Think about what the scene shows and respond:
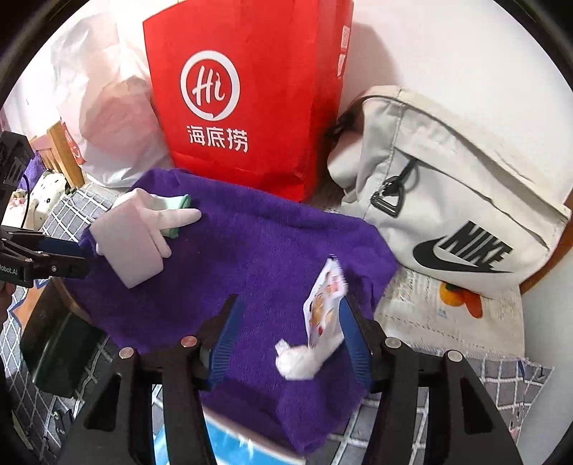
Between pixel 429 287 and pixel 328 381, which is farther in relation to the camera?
pixel 429 287

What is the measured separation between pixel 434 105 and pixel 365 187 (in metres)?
0.116

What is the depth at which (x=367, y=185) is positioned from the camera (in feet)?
0.704

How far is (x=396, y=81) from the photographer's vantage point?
0.665 feet

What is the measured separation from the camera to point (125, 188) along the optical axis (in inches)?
11.97

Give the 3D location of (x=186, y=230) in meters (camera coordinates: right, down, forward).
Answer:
(-0.128, -0.015, 0.249)

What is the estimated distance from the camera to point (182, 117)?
22.3 centimetres

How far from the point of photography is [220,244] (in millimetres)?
242

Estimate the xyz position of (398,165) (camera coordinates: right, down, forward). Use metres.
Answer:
(0.103, -0.075, 0.184)

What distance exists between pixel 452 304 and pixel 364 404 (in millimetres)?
163

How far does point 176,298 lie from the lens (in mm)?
199

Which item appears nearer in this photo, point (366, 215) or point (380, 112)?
point (380, 112)

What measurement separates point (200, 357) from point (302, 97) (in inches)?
7.91

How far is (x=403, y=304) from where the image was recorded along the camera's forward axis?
212 millimetres

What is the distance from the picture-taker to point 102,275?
198mm

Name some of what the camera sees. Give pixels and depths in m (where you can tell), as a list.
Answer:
- purple towel (258, 258): 0.234 m
- fruit-print wet-wipe packet (324, 311)
- beige Nike bag (448, 200): 0.164 m
- red Haidilao paper bag (244, 97): 0.177 m
- white rubber glove (158, 215): 0.220 m
- white tissue wad (297, 361): 0.156 m

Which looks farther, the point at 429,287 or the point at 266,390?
the point at 429,287

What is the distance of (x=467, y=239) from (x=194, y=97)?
0.330 metres
